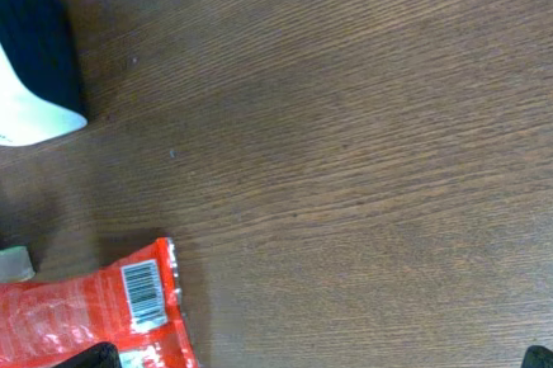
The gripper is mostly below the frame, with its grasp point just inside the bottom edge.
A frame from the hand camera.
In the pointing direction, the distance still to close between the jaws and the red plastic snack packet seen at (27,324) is 0.148 m.
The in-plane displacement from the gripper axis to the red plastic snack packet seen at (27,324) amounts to 0.199 m left and 0.111 m down.
